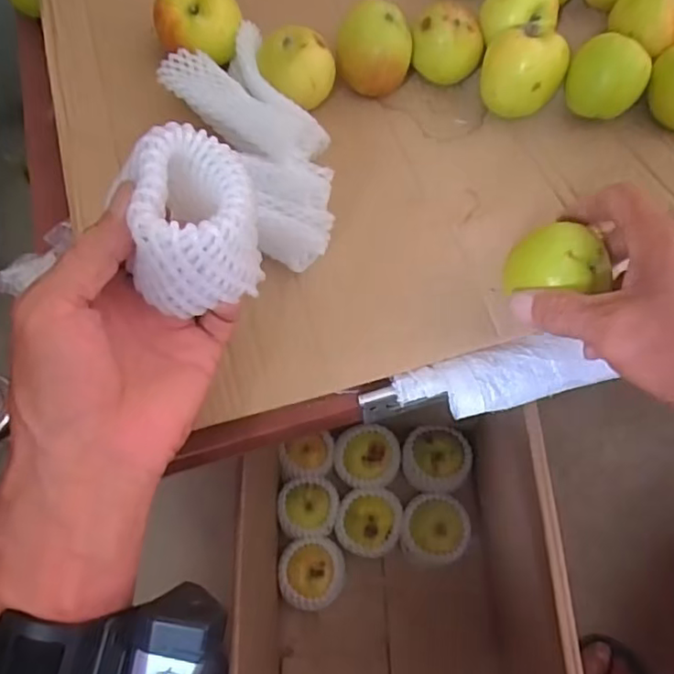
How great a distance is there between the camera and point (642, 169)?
0.423 metres

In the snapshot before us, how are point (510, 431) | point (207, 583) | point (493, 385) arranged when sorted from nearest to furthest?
point (493, 385) → point (510, 431) → point (207, 583)

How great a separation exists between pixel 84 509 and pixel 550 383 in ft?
0.891

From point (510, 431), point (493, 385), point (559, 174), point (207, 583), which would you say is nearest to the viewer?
point (493, 385)

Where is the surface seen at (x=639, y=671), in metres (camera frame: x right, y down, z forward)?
(0.332, 0.368, 0.646)

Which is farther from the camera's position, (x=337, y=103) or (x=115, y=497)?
(x=337, y=103)

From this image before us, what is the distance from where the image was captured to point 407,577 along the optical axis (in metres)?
0.707

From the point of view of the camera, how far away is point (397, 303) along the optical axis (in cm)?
39.3

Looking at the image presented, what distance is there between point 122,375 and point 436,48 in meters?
0.354

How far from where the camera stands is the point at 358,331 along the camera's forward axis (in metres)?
0.386

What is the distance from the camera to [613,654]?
65.7cm

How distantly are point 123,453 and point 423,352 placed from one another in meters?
0.202

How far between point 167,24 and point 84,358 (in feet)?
1.040

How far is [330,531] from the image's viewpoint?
69.1 centimetres

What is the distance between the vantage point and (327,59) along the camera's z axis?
1.441 ft

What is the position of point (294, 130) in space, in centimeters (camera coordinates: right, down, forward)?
(-3.0, -14.5, 41.4)

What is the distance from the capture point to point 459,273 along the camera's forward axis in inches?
15.75

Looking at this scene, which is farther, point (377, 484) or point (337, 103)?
point (377, 484)

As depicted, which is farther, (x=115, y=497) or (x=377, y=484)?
(x=377, y=484)

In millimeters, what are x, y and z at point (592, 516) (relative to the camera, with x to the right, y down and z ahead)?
(329, 230, 757)

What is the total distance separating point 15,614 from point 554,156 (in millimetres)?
436

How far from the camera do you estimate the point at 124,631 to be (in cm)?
24.3

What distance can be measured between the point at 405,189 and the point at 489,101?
0.099m
